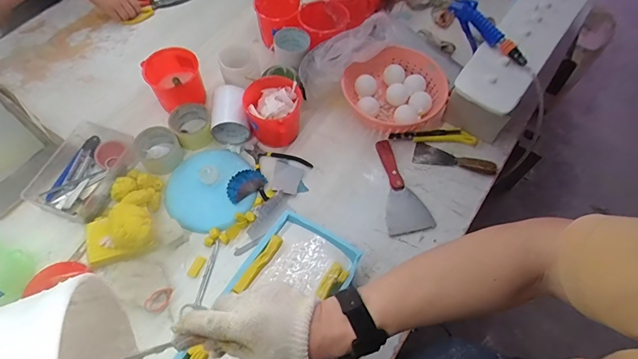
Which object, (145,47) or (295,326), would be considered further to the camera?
(145,47)

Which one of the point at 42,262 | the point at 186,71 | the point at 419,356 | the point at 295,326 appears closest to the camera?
the point at 295,326

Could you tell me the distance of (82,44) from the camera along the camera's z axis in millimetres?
1005

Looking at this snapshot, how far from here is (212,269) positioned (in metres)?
0.730

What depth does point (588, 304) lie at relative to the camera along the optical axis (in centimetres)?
31.7

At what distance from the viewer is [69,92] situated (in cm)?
95.3

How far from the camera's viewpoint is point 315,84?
2.884ft

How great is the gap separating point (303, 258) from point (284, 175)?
229 millimetres

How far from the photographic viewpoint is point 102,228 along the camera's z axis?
2.287ft

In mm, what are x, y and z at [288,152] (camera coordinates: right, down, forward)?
(-67, -60, 852)

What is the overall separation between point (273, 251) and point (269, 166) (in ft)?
0.801

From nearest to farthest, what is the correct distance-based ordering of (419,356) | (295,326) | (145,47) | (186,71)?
(295,326)
(419,356)
(186,71)
(145,47)

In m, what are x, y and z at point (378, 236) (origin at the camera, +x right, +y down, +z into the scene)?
(0.118, 0.112, 0.766)

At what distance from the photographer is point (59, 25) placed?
104.0 cm

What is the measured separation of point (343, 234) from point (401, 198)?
0.475 ft

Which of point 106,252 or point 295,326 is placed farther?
point 106,252

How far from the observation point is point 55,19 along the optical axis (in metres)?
1.047

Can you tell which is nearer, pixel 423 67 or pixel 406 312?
pixel 406 312

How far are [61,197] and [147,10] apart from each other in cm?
58.3

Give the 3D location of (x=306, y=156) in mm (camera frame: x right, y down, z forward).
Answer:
(-28, -49, 847)

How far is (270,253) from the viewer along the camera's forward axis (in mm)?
641

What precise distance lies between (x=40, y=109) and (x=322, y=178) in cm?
69.8

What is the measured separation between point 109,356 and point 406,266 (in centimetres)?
29.9
